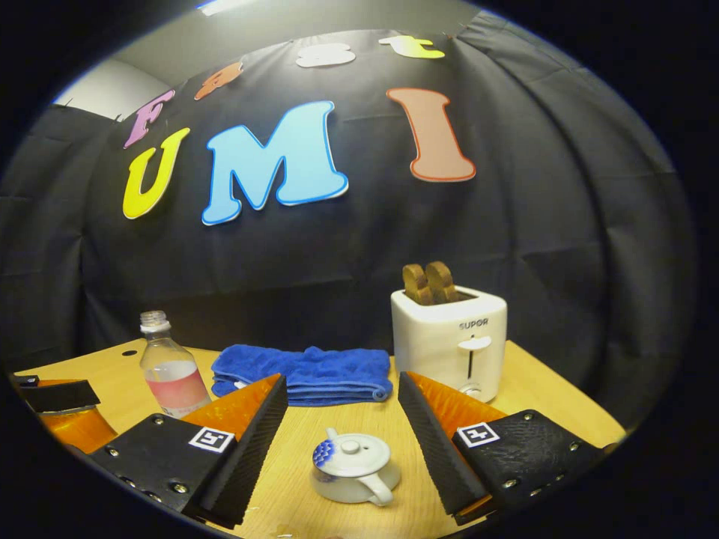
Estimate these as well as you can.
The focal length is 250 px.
I need the actual distance from point column 527, row 316 to point column 443, row 230, not the on-screen one. A rough figure will do. Use a full sentence.
Answer:
Measured in 3D, the distance from point column 527, row 316 to point column 443, row 230 is 0.30 metres.
I need the actual distance from point column 236, row 340 to point column 490, row 312, not the on-screen one. A rough figure will do. Use a full sentence.
Answer:
Measured in 3D, the distance from point column 236, row 340 to point column 490, row 312 is 0.53 metres.
I need the actual distance from point column 277, row 111 to point column 437, row 112, not the on-screen one. A rough figure will do. Use a full sentence.
Answer:
Measured in 3D, the distance from point column 277, row 111 to point column 437, row 112 is 0.41 metres.
Guess how far point column 236, row 340 is from the lens. A rough figure will do. Use a full sentence.
Answer:
The photo places point column 236, row 340 at a depth of 0.50 metres.
